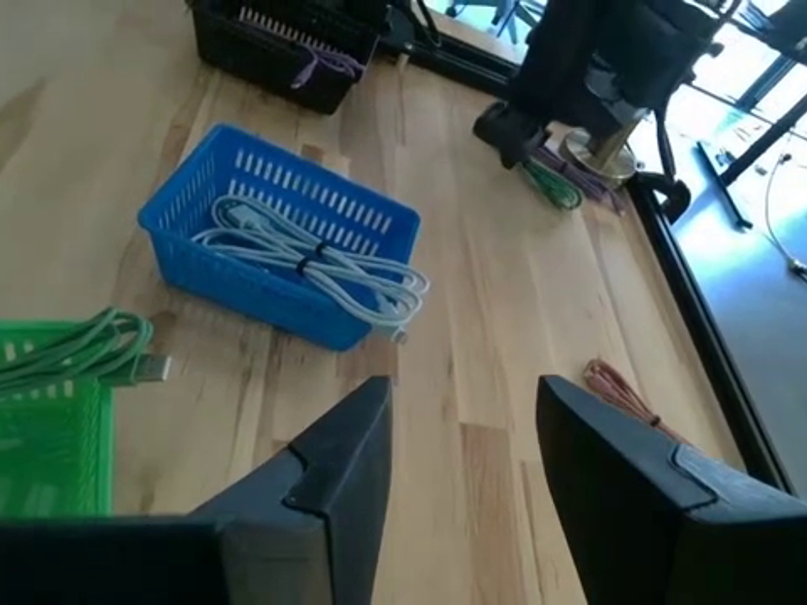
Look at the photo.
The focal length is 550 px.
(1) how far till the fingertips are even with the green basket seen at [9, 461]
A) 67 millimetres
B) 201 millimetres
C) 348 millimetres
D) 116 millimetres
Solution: D) 116 millimetres
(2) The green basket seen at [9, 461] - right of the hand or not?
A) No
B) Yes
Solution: A) No
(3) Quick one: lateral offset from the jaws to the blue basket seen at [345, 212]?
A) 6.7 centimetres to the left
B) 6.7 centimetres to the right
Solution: A) 6.7 centimetres to the left
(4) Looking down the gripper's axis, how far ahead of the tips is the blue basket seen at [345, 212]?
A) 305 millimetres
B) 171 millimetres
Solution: A) 305 millimetres
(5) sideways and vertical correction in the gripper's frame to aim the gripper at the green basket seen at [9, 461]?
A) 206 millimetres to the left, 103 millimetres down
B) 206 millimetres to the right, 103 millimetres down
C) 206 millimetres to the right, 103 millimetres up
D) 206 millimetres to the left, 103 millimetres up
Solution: A) 206 millimetres to the left, 103 millimetres down
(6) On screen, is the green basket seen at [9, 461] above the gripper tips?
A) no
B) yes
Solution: A) no
